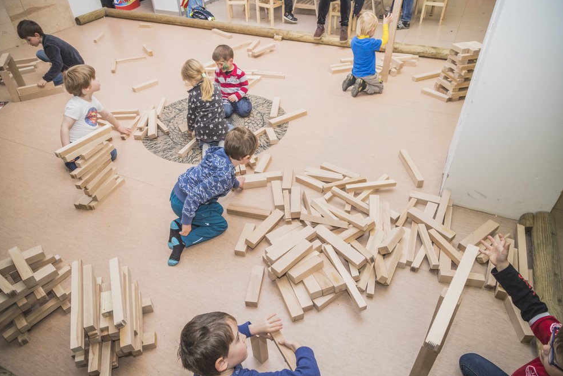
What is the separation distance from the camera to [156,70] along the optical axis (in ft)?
23.1

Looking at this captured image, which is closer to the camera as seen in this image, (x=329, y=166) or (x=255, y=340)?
(x=255, y=340)

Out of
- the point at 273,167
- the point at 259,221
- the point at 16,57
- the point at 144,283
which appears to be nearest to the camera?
the point at 144,283

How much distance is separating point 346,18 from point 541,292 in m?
6.39

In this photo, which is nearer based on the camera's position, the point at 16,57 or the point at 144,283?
the point at 144,283

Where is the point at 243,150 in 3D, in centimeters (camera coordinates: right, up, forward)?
(-33, 33, 325)

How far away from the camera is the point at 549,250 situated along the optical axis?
10.7 ft

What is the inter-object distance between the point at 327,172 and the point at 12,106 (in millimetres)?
5423

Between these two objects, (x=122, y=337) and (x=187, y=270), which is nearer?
(x=122, y=337)

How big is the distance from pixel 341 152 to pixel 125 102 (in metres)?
3.71

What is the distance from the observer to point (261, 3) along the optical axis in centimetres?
883

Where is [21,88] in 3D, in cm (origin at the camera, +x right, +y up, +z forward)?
(-434, 166, 613)

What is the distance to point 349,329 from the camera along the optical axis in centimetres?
289

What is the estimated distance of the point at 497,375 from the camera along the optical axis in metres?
2.42

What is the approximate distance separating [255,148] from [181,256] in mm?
1248

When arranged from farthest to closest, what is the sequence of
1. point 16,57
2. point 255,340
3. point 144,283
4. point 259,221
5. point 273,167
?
1. point 16,57
2. point 273,167
3. point 259,221
4. point 144,283
5. point 255,340

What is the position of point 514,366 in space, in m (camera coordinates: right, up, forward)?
(1.67, -1.27, 2.64)

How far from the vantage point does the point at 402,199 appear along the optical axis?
4046 millimetres

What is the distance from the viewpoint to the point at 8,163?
4770 millimetres

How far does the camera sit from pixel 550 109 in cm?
311

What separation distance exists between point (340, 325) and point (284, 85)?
4.50 metres

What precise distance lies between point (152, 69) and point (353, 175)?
4.87m

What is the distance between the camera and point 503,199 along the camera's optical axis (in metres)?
3.75
